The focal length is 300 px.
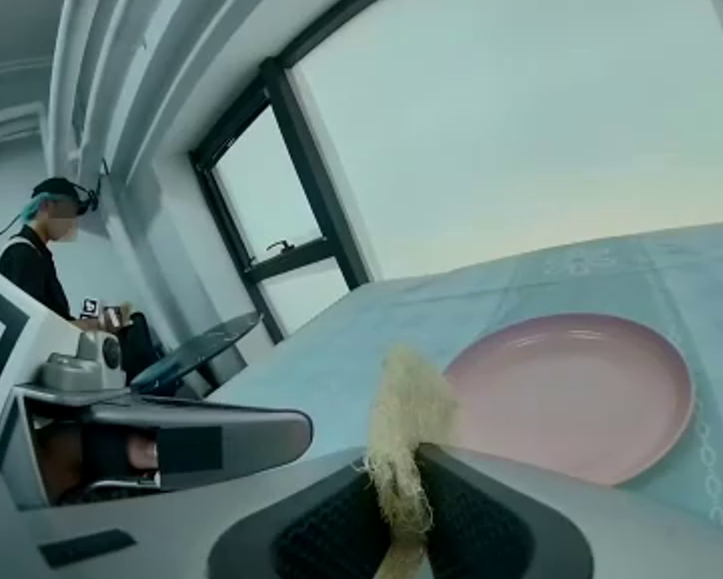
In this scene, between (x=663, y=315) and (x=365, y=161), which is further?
(x=365, y=161)

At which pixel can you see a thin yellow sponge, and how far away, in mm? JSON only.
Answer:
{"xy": [405, 435], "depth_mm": 99}

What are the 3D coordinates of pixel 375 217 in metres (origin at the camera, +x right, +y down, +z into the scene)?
(0.058, -0.321, 1.320)

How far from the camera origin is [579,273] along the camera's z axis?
477mm

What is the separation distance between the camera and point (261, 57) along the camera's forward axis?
111.5 centimetres

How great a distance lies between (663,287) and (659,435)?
30.1 cm

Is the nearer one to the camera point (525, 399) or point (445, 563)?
point (445, 563)

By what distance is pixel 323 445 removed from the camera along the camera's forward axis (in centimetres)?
34.1

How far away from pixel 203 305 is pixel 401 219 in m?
1.387

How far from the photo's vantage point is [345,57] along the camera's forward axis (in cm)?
107.2

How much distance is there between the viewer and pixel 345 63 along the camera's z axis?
3.556ft

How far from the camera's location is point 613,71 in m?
0.588

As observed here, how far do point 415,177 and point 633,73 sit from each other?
835 millimetres

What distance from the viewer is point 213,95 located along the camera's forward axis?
1.250m

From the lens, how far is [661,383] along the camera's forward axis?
0.187 meters

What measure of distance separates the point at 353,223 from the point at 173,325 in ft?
5.451

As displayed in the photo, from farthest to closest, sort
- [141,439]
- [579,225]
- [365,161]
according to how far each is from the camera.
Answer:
[365,161] > [579,225] > [141,439]

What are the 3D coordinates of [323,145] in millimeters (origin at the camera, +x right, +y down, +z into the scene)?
(-183, -650, 1301)

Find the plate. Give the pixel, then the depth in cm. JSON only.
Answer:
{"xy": [573, 395], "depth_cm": 24.9}
